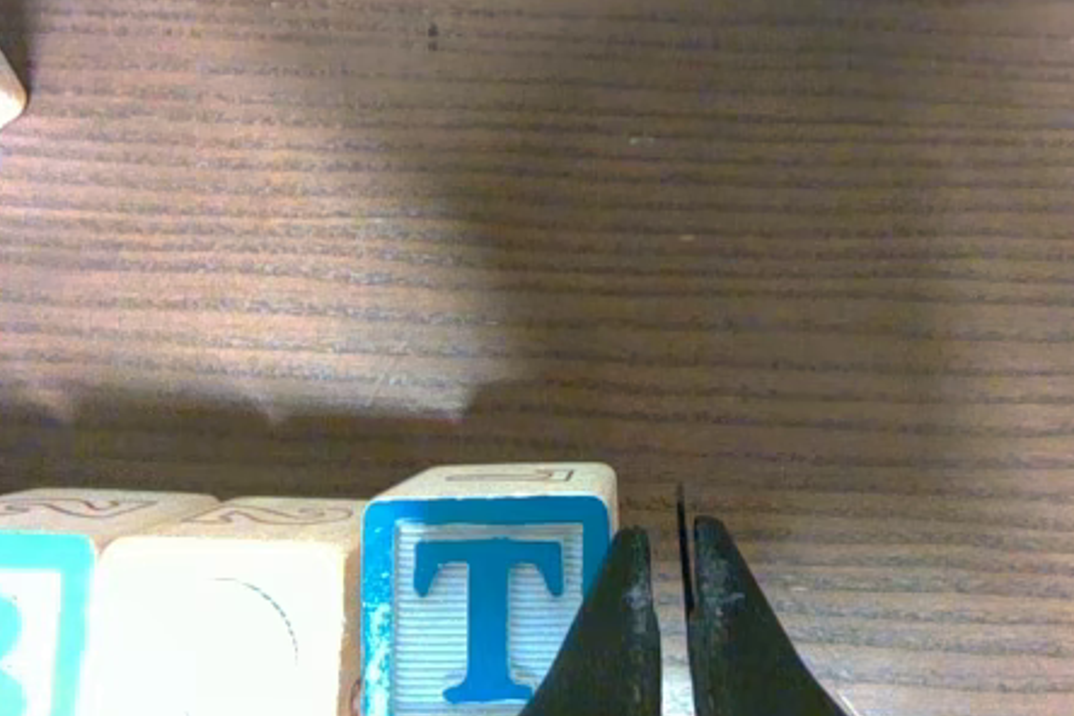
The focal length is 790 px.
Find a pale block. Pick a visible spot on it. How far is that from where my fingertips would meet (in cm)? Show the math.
Where the fingertips would meet: at (650, 597), depth ≈ 9.5 cm
Pale block: at (221, 671), depth ≈ 9.1 cm
Ahead = object depth − fingertip depth = 9.1 − 9.5 = -0.4 cm
Right of the fingertips ≈ -5.0 cm
Down from the fingertips ≈ 0.8 cm
Straight-line distance = √(ahead² + right² + down²) = √((-0.4)² + (-5.0)² + 0.8²) = 5.1 cm
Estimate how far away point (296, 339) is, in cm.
12.4
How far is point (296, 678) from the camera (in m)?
0.091
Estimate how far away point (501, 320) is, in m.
0.125
